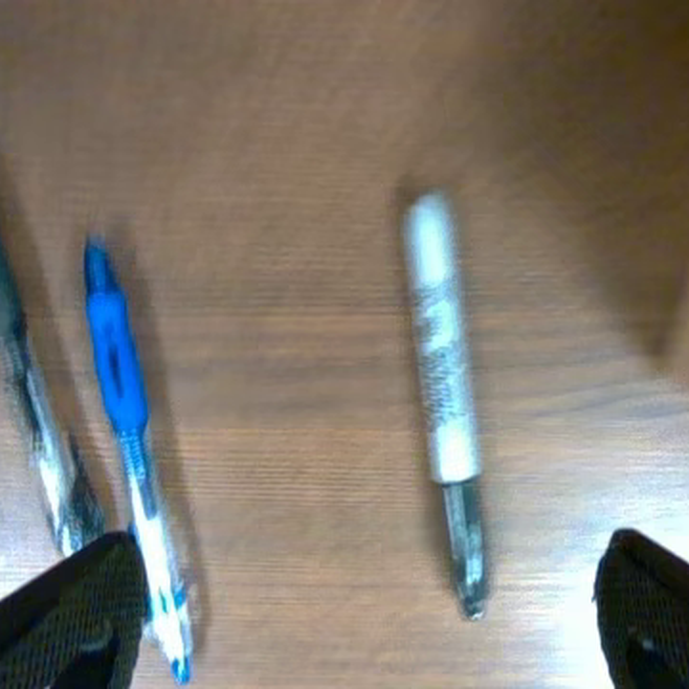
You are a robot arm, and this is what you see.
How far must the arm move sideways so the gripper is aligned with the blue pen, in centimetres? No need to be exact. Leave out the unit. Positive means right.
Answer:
-8
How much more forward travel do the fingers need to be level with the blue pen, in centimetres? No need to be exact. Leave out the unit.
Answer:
9
